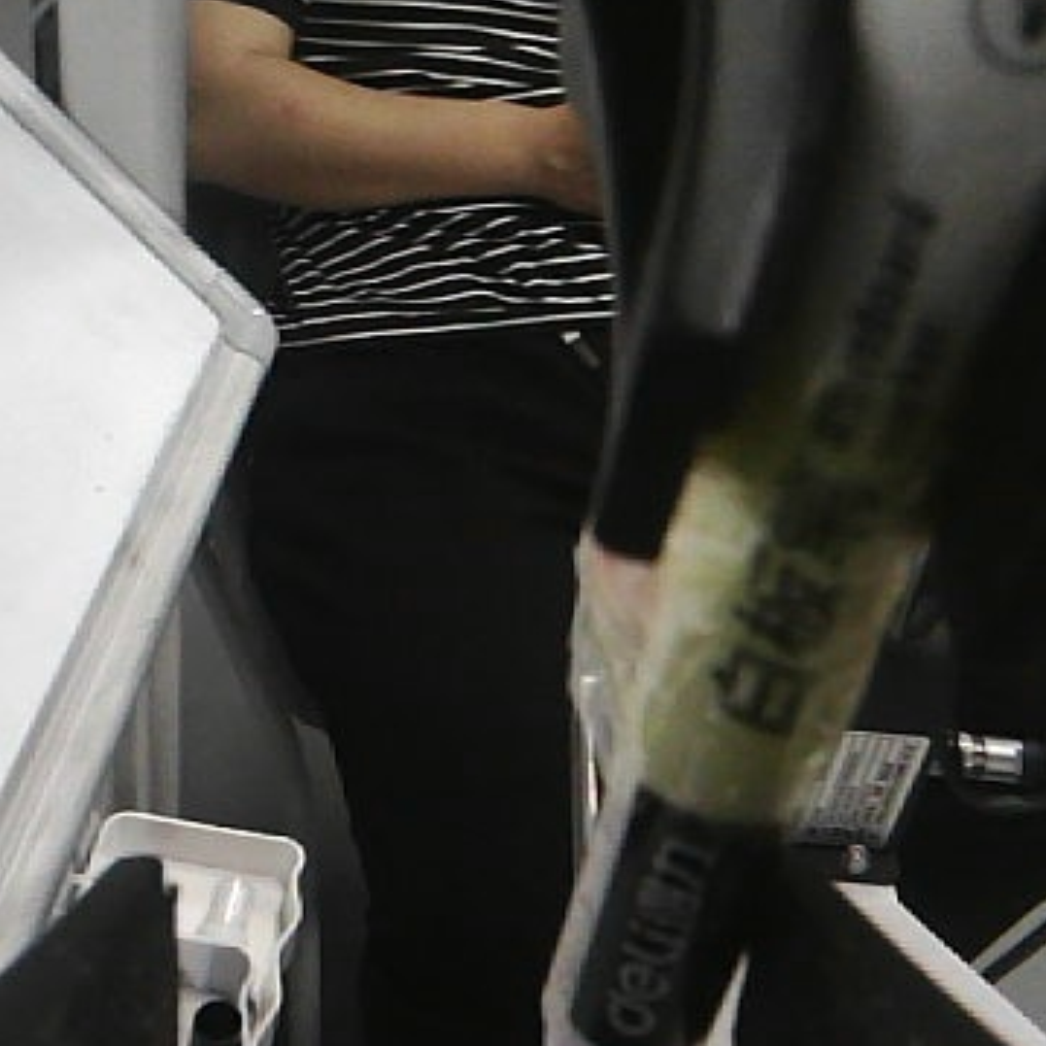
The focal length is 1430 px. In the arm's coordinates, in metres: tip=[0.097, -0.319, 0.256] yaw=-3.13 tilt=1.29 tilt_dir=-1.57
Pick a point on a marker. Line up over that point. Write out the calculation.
Marker: pixel (756, 616)
Spot straight below the gripper: (460, 961)
Gap right in the image ≈ 0.015 m
Gap up in the image ≈ -0.004 m
Image right, in the arm's axes = (cos(yaw), sin(yaw)) = (cos(-3.13), sin(-3.13)) = (-1.000, -0.012)
Image up, in the arm's axes = (-sin(yaw), cos(yaw)) = (0.012, -1.000)
Move = gap right · image right + gap up · image up = 0.015 · (-1.000, -0.012) + (-0.004) · (0.012, -1.000) = (-0.015, 0.004) m
Goal = tip + move = (0.097, -0.319) + (-0.015, 0.004) = (0.082, -0.315) m
Distance to move = √((-0.015)² + 0.004²) = 0.016 m
Already lined up (within 0.02 m)? 0.016 < 0.02, so yes
